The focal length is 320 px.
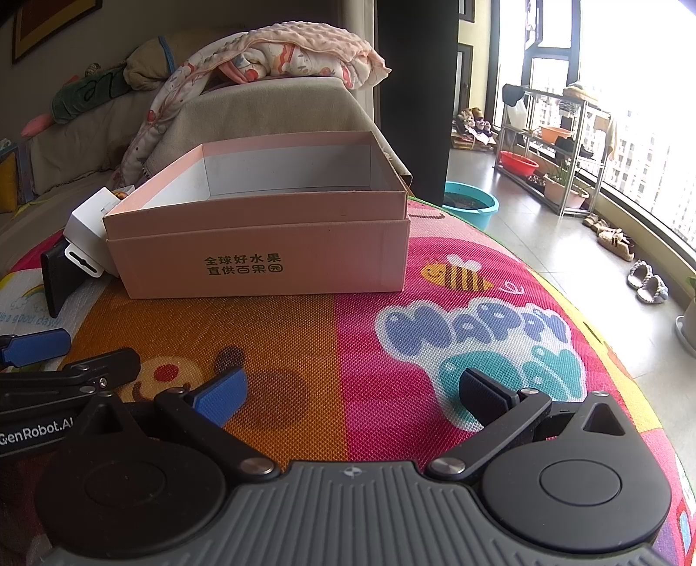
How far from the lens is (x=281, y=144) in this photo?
32.4 cm

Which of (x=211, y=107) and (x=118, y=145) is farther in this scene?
(x=118, y=145)

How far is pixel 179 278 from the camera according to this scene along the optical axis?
0.635ft

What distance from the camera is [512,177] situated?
2.197 m

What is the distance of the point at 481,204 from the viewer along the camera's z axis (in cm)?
142.5

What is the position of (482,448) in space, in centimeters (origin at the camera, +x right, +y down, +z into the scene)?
(2.9, 3.4, 6.2)

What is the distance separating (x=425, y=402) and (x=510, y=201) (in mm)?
2040

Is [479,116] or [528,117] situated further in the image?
[479,116]

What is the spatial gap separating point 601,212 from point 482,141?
61.56 inches

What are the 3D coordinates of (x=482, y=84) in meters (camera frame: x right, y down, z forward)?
(1.455, -2.349, 2.879)

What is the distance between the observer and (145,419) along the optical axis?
0.076m

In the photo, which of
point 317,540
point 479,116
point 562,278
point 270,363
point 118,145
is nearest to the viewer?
point 317,540

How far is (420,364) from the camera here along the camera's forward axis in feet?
0.536

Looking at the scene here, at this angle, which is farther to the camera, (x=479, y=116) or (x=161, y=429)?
(x=479, y=116)

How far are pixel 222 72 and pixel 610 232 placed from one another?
1992mm

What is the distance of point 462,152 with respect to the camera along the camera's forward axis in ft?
8.978

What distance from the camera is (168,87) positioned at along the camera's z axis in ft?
1.386

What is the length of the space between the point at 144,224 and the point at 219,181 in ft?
0.634

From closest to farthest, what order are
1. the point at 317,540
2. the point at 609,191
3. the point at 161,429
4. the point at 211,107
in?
the point at 317,540
the point at 161,429
the point at 211,107
the point at 609,191

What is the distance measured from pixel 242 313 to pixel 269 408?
7.3 cm

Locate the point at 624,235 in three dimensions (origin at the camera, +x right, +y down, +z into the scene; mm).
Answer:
(1601, -343, 1388)

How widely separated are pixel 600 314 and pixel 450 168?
164.0 centimetres

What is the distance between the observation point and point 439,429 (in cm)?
13.3
